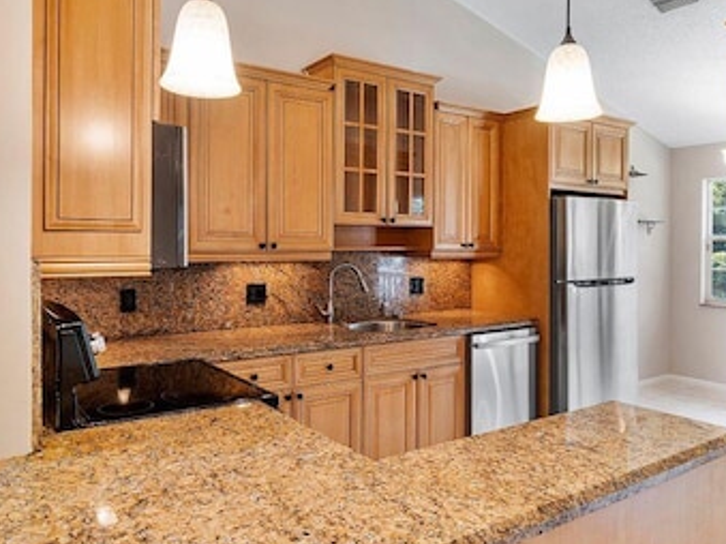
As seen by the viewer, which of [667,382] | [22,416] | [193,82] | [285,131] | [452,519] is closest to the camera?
[452,519]

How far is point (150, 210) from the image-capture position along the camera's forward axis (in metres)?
1.80

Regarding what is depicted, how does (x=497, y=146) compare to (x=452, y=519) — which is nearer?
(x=452, y=519)

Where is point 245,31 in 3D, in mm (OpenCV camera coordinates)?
(-692, -1424, 3402)

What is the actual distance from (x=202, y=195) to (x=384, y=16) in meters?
1.87

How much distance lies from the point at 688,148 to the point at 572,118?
16.4ft

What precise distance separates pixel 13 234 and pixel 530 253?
11.1 ft

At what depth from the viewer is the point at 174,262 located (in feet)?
6.35

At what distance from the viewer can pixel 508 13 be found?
424 centimetres

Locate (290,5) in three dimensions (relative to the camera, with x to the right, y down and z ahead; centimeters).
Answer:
(-44, -163, 351)

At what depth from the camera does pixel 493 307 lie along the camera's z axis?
4.34 m

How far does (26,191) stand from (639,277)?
5789 mm

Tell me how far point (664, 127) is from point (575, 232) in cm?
248

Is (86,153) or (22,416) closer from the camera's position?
(22,416)

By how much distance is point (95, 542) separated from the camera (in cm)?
81

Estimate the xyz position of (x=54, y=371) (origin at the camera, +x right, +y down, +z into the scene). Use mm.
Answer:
(-784, 249, 1523)

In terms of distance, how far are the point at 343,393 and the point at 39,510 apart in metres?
2.23

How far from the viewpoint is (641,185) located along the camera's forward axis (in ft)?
19.3

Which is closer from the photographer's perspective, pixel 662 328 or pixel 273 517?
pixel 273 517

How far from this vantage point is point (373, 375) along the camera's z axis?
319 cm

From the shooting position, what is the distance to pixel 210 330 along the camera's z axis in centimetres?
334

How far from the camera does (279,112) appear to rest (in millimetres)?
3220

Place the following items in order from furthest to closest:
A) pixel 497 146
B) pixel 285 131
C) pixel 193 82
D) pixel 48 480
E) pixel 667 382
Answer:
1. pixel 667 382
2. pixel 497 146
3. pixel 285 131
4. pixel 193 82
5. pixel 48 480
